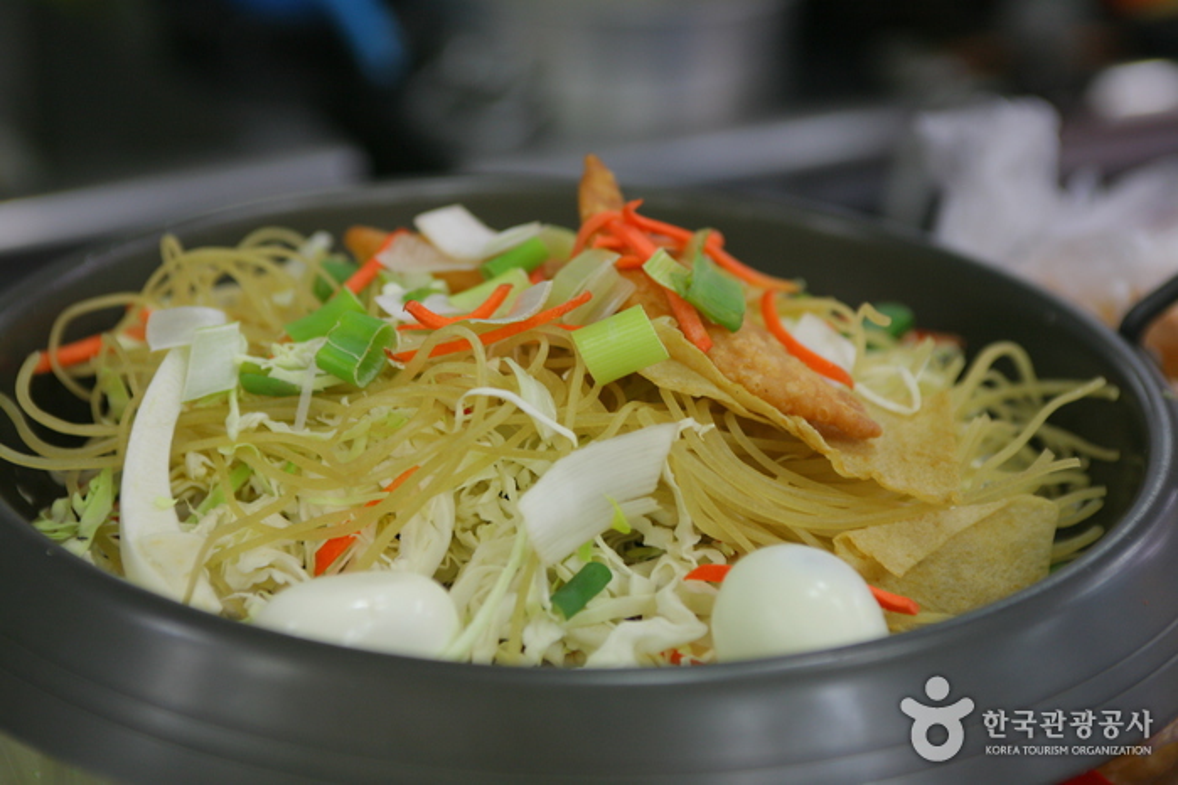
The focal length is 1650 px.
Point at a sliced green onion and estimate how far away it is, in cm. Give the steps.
Pixel: (590, 487)
Endpoints: (528, 538), (678, 425)
Apparent size = sqrt((678 - 528)^2 + (538 - 425)^2) = 188 px
Real size: about 5.2 cm
Distance = focal length * real size / apparent size = 1650 * 5.2 / 188 = 45.6 cm
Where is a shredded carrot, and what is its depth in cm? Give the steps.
Pixel: (499, 331)
Endpoints: (391, 359), (592, 295)
Apparent size = sqrt((592 - 391)^2 + (359 - 295)^2) = 211 px
Real size: about 6.3 cm
Distance = focal length * real size / apparent size = 1650 * 6.3 / 211 = 49.3 cm
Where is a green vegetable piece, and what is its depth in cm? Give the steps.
Pixel: (619, 344)
Endpoints: (580, 352), (658, 337)
Apparent size = sqrt((658 - 580)^2 + (352 - 337)^2) = 79 px
Real size: about 2.3 cm
Distance = focal length * real size / apparent size = 1650 * 2.3 / 79 = 48.0 cm
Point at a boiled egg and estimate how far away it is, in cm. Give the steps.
Pixel: (368, 612)
Endpoints: (263, 607), (457, 617)
Apparent size = sqrt((457 - 263)^2 + (617 - 607)^2) = 194 px
Real size: about 4.9 cm
Distance = focal length * real size / apparent size = 1650 * 4.9 / 194 = 41.7 cm
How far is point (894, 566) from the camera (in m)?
0.466
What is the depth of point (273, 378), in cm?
50.5
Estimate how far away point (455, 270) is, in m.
0.580
